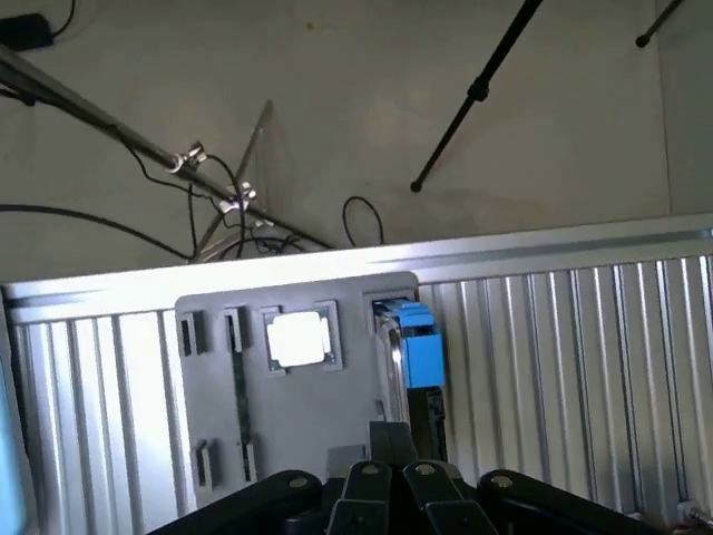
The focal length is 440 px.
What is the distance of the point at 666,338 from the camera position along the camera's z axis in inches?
15.30

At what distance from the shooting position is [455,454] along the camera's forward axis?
382 mm

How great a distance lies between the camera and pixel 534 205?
4.022ft

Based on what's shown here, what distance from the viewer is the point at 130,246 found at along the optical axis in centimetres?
120.3

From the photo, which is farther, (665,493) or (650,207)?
(650,207)

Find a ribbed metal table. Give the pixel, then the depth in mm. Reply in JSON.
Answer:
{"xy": [557, 356], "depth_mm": 385}

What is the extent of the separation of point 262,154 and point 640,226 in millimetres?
1014

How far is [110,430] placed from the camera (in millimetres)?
376

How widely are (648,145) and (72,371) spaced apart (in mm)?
1450

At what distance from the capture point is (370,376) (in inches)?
14.75

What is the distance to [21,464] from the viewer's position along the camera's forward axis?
0.344m

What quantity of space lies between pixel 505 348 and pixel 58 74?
1.425m

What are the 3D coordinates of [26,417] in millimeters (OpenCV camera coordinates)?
(-284, 125, 373)

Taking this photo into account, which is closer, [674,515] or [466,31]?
[674,515]

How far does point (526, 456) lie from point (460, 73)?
1135mm

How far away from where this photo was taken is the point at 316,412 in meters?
0.373

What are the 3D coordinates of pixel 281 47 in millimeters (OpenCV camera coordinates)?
(-210, -635, 1228)
